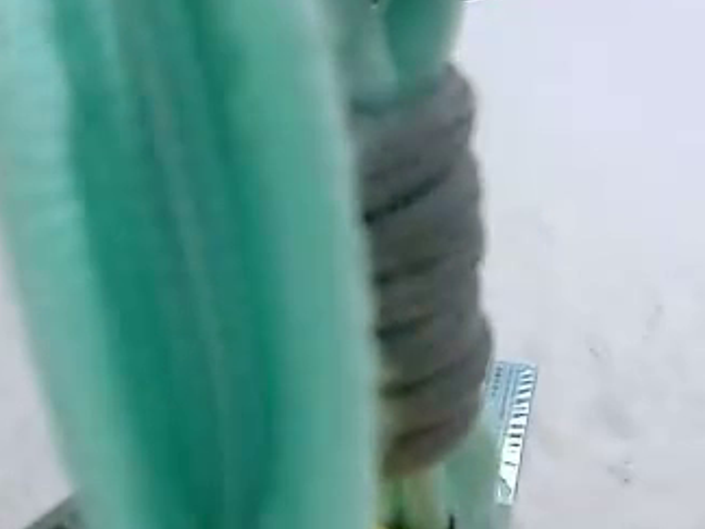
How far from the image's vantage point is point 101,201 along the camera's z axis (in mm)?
118

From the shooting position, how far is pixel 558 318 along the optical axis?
38.6cm

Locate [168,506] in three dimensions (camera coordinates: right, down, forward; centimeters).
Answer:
(-2.3, 3.0, 12.1)

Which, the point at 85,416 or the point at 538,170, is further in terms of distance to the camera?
the point at 538,170

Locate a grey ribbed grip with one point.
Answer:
[429, 271]

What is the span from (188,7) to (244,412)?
0.166ft

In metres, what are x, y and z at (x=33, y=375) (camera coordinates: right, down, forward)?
(-0.118, 0.041, 0.355)

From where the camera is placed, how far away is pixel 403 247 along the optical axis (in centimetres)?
15.1

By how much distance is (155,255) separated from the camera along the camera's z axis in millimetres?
120

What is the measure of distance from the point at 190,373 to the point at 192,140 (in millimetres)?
29

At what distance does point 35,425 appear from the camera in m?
0.336

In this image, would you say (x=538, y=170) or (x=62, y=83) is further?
(x=538, y=170)

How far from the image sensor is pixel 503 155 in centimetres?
47.9

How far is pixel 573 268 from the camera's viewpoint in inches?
16.17

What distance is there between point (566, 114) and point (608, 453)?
224 mm

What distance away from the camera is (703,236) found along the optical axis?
429mm

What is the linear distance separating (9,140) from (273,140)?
3.2 cm

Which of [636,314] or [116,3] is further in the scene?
[636,314]
